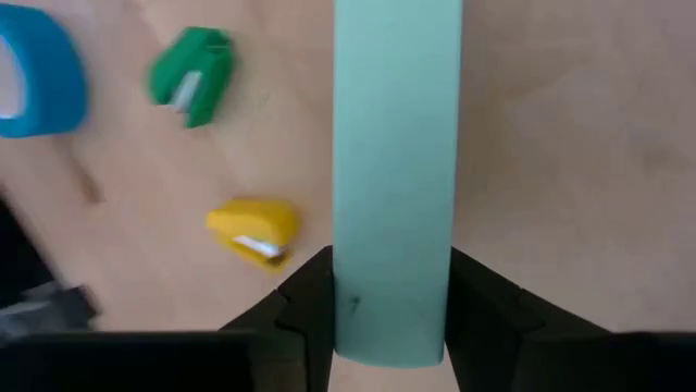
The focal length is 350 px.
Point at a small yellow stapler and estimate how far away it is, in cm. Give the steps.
Position in the image: (255, 224)
Opposite edges: (222, 206), (289, 243)
Size in pixels = sqrt((289 - 222)^2 + (243 - 206)^2) = 77 px
Real size ≈ 3.6 cm
Depth = focal length * real size / size in pixels = 350 * 3.6 / 77 = 16.4 cm
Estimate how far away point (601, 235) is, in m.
0.116
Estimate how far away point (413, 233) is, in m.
0.080
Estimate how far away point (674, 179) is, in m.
0.105
